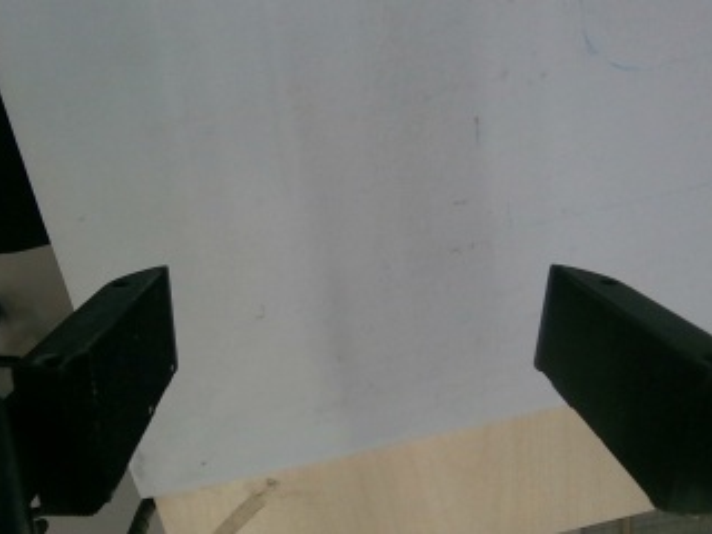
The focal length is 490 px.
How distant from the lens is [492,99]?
267 millimetres

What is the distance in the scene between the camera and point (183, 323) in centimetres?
26.4

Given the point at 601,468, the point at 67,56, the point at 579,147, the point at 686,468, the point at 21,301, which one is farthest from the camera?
the point at 21,301

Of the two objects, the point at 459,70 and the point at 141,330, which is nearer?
the point at 141,330

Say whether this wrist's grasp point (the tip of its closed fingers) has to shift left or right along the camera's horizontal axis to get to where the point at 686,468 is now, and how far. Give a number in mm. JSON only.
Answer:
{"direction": "right", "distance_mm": 48}

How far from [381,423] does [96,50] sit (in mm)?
259

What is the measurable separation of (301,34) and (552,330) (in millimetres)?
202

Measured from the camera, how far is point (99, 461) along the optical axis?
6.6cm

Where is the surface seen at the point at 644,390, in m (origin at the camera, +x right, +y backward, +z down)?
(0.044, -0.078, 0.019)

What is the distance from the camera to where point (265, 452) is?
0.291m

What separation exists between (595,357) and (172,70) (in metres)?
0.227

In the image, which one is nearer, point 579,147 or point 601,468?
point 579,147

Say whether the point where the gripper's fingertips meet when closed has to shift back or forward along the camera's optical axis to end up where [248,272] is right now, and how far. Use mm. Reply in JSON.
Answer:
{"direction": "forward", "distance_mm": 151}

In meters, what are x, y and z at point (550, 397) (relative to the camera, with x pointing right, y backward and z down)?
(0.123, -0.318, 0.083)

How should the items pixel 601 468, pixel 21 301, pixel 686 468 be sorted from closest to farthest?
pixel 686 468, pixel 601 468, pixel 21 301

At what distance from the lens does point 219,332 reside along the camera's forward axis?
0.269 m

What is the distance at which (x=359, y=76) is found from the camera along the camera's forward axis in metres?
0.250

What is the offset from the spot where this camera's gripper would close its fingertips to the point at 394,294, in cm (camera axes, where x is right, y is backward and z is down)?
(2.3, -17.0, 1.0)

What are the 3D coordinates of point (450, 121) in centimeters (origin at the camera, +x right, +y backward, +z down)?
(5.0, -26.5, -7.8)

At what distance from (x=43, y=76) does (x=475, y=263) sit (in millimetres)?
248

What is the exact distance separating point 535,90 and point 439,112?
54 millimetres

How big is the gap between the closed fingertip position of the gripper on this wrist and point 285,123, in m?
0.162

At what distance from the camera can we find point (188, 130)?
24.1 centimetres

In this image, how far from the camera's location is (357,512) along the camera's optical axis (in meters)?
0.324

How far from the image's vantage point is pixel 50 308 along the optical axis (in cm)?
81.0

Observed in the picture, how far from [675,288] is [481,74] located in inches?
7.17
